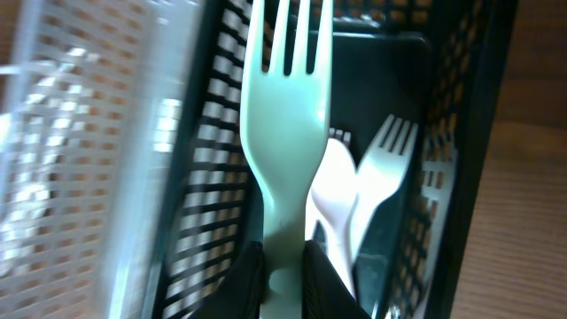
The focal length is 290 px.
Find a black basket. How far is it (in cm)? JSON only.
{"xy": [418, 70], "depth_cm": 17.2}
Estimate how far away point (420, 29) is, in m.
0.17
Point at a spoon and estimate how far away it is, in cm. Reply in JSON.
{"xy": [333, 186], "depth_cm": 17.4}
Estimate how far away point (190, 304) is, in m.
0.16
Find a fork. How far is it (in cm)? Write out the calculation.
Pixel: (384, 163)
Opposite edges: (350, 234), (406, 120)
Span in the image = √((406 − 350)² + (234 − 120)²) = 127 px
Real span ≈ 7.6 cm
Depth = focal length × real span / span in the image = 290 × 7.6 / 127 = 17.4 cm
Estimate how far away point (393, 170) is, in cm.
16.8
